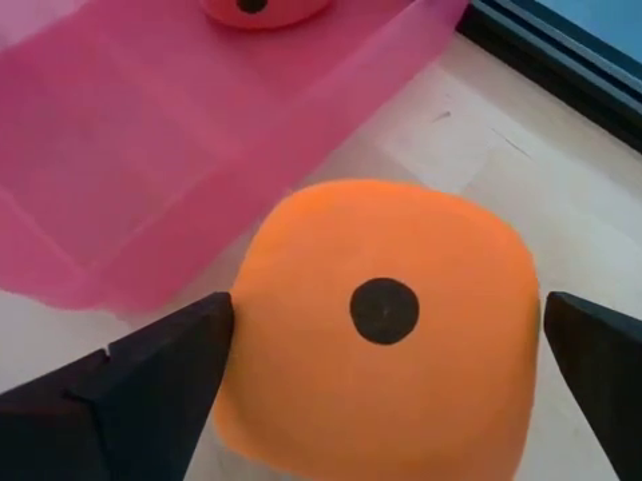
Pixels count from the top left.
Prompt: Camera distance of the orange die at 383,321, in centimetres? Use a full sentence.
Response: From the lens, the orange die at 383,321 is about 11.0 centimetres away.

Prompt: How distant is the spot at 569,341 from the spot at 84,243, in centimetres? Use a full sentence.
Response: In the real scene, the spot at 84,243 and the spot at 569,341 are separated by 19.6 centimetres, point to point.

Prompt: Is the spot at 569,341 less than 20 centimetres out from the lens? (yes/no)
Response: Yes.

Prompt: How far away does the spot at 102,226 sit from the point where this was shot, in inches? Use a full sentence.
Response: The spot at 102,226 has a depth from the camera of 8.1 inches.

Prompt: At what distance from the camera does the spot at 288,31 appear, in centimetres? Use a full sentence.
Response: The distance between the lens and the spot at 288,31 is 26.0 centimetres.

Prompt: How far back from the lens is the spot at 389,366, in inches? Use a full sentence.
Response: Looking through the camera, the spot at 389,366 is about 4.2 inches away.

